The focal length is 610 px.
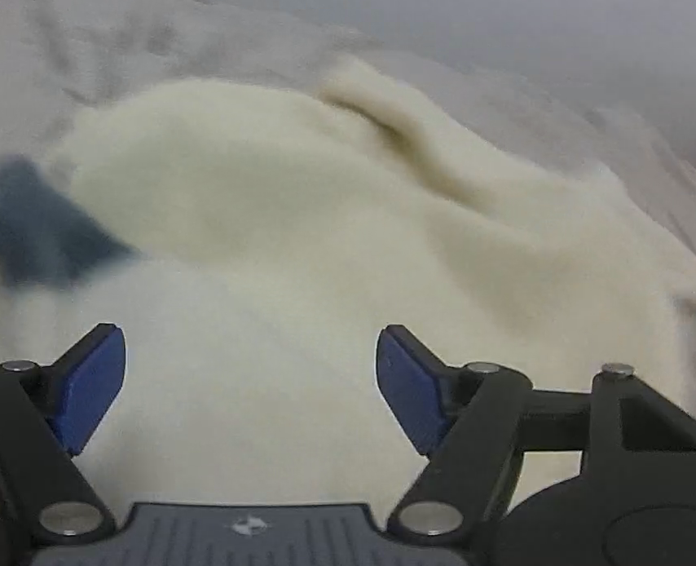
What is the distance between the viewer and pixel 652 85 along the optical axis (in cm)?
119.2

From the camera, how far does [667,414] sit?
89mm

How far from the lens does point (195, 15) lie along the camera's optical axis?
70.6 cm

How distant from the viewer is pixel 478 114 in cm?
65.1

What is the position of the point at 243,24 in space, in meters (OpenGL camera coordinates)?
(-0.132, 0.337, -0.735)

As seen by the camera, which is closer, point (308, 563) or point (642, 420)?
point (308, 563)

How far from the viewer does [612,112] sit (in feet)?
2.678

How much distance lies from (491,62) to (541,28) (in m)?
0.141

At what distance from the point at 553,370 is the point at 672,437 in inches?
12.31

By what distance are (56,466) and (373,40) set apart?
2.775 ft

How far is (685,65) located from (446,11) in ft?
1.861

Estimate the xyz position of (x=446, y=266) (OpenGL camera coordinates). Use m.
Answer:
(0.067, 0.011, -0.411)

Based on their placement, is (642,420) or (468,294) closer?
(642,420)

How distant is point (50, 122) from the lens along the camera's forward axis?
45.6 centimetres

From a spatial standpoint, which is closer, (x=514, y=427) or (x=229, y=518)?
(x=229, y=518)

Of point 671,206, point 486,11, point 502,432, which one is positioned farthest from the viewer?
point 486,11

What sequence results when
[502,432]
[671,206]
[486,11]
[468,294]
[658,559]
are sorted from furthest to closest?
[486,11] > [671,206] > [468,294] > [502,432] > [658,559]

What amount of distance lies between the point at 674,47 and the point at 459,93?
786 mm

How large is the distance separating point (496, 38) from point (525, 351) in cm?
105.2

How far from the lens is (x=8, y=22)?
23.24 inches

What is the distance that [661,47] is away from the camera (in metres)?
1.140

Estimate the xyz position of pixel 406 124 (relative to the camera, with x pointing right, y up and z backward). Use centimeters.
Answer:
(5.6, 14.6, -55.2)

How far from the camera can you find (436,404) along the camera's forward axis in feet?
0.373
